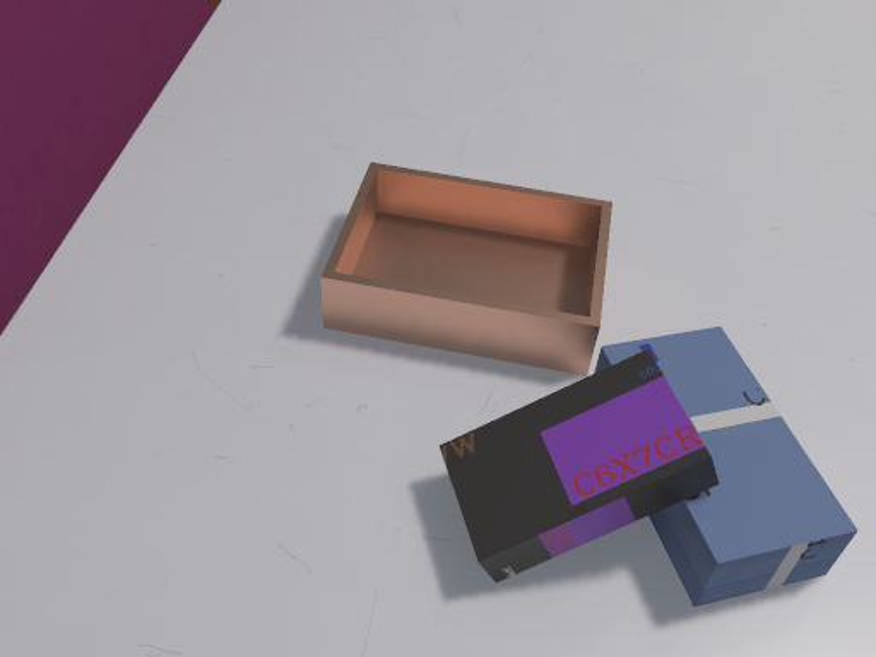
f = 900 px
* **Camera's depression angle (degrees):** 46
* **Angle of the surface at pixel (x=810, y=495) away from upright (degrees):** 90
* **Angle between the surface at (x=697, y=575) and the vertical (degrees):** 0
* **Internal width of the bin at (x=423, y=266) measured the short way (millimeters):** 92
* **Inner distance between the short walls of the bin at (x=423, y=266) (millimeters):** 131
